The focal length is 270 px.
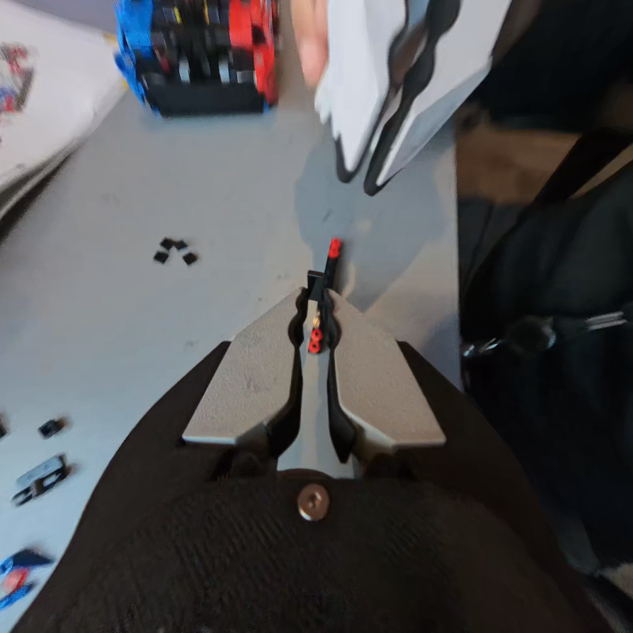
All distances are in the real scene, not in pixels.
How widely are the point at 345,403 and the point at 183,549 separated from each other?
0.044 m

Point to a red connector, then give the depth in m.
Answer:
(335, 247), 0.194 m

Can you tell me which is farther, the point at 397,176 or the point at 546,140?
the point at 546,140

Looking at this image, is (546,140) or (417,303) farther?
(546,140)

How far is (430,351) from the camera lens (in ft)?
0.605

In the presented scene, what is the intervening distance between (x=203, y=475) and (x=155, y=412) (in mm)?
24

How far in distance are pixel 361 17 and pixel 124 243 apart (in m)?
0.201

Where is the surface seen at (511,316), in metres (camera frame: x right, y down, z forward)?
(0.160, 0.000, 0.217)

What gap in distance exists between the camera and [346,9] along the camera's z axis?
8.3 cm

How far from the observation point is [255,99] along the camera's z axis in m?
0.227

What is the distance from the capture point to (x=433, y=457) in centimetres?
6.1

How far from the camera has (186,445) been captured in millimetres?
63

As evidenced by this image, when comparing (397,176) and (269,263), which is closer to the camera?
(269,263)

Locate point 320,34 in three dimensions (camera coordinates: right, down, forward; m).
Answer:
(0.002, -0.142, 0.134)

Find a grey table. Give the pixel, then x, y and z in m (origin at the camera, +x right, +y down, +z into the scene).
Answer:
(171, 192), at (-0.117, -0.100, 0.214)

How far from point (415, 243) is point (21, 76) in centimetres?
38.0

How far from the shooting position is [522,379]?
20.3 centimetres

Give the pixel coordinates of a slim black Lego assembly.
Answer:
(320, 284)

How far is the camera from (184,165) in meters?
0.222

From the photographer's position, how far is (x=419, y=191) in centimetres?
22.2
